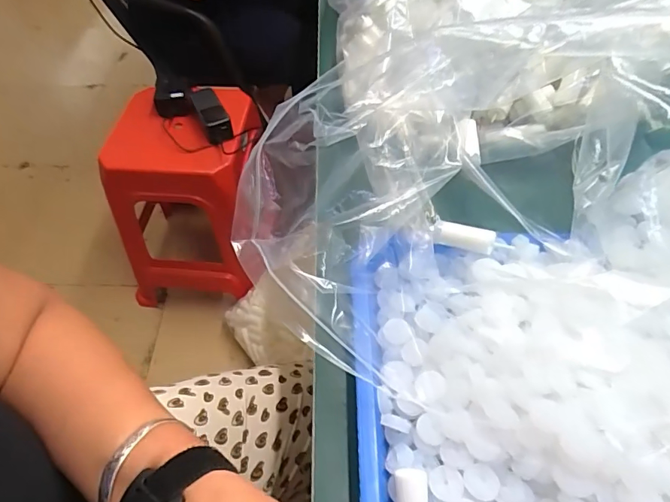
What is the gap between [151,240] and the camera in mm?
1482

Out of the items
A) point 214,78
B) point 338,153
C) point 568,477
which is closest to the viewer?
point 568,477

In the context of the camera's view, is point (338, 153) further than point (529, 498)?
Yes

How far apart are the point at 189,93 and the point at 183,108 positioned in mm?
36

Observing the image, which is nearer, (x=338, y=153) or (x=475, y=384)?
(x=475, y=384)

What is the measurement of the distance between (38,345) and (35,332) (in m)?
0.01

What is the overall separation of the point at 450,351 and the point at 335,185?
155 millimetres

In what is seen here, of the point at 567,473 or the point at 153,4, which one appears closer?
the point at 567,473

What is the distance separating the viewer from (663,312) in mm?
352

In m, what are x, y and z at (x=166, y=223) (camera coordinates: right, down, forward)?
(-0.557, -0.091, 1.449)

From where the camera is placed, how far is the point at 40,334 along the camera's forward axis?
0.944 ft

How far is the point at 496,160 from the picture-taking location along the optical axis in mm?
474

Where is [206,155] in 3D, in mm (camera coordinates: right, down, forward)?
(-271, -202, 929)

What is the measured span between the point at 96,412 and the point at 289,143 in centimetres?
22.2

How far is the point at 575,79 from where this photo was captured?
1.529 ft

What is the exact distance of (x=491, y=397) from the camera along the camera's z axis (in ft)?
1.01

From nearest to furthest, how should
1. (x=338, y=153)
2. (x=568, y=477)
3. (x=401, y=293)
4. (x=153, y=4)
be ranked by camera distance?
(x=568, y=477), (x=338, y=153), (x=401, y=293), (x=153, y=4)

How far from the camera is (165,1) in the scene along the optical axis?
1037 millimetres

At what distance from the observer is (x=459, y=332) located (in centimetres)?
34.5

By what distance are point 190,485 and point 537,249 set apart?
12.49 inches

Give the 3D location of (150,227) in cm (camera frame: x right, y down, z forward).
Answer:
(-63.3, -8.1, 149.7)

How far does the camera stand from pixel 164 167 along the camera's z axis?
91.3 centimetres

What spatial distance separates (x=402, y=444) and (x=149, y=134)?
0.88 m
